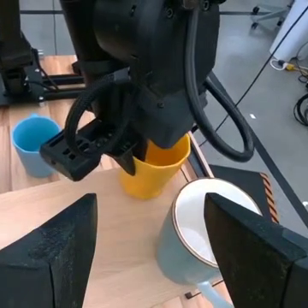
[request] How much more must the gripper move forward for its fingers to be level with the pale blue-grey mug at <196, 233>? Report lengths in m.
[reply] 0.122 m
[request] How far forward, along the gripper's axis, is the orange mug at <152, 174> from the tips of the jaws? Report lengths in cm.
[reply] 21.4 cm
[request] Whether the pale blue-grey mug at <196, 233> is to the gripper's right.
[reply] Yes
